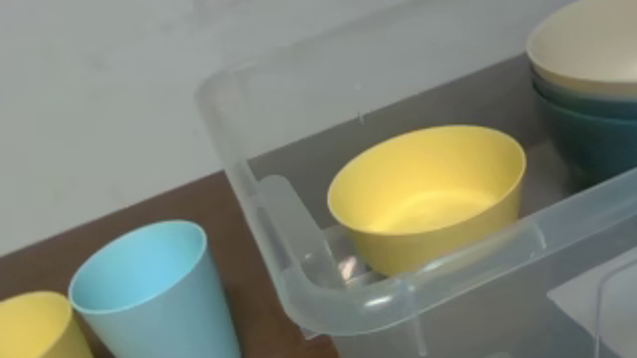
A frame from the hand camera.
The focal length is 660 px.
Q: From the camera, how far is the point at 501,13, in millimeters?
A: Depth: 446 mm.
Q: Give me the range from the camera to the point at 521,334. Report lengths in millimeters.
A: That's 206 mm.
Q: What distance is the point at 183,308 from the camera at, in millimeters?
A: That's 324 mm.
